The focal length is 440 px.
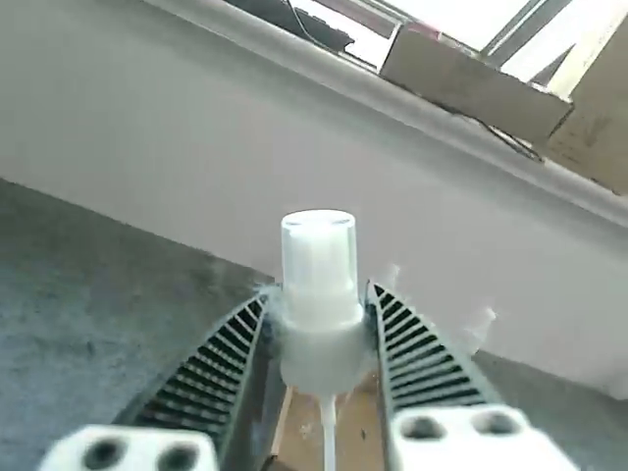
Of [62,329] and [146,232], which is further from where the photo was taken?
[146,232]

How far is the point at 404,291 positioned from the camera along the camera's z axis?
56.9 centimetres

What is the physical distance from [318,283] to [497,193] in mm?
462

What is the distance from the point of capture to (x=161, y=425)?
82 millimetres

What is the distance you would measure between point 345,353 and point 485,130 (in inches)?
16.82

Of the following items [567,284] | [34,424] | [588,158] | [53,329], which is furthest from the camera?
[567,284]

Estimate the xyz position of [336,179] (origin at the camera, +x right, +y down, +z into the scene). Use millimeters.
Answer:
(26, -64, 507)

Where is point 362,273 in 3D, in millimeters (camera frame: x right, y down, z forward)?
(62, 48, 556)

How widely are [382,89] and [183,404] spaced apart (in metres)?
0.42

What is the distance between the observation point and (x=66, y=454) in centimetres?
7.1

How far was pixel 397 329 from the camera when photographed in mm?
110

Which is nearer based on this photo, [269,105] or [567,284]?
[269,105]

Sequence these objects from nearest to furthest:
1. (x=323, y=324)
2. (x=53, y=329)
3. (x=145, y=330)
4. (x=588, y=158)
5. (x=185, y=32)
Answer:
(x=323, y=324)
(x=53, y=329)
(x=145, y=330)
(x=185, y=32)
(x=588, y=158)

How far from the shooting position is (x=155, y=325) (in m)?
0.41

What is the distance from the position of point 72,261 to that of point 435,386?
0.45 meters

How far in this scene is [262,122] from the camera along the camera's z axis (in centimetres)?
48.0

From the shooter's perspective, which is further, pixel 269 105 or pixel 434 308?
pixel 434 308

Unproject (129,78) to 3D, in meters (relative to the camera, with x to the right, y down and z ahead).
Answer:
(-0.190, -0.161, 0.459)

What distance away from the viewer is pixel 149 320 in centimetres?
41.7

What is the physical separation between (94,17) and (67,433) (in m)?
0.38

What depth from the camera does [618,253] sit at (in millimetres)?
560

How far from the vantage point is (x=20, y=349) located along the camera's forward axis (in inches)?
13.16

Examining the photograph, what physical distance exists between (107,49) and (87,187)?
15.2 centimetres
